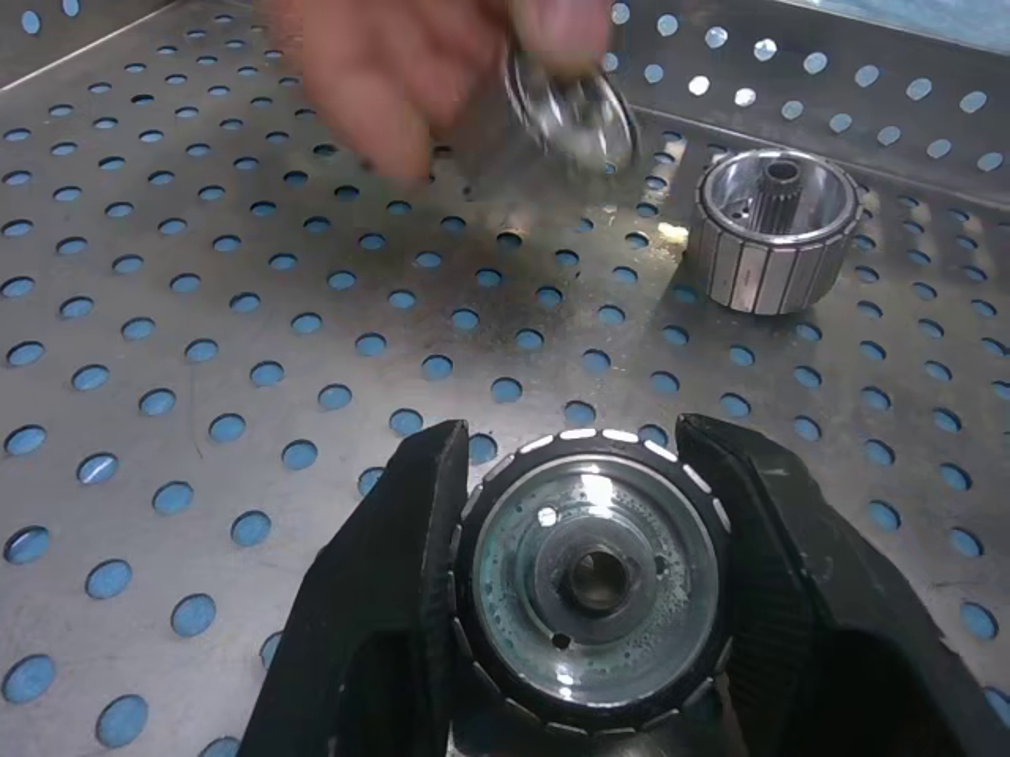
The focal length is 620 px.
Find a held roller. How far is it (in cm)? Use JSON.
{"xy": [587, 576], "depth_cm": 7.9}
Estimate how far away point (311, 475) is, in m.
0.113
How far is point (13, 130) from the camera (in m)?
0.172
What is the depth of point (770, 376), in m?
0.138
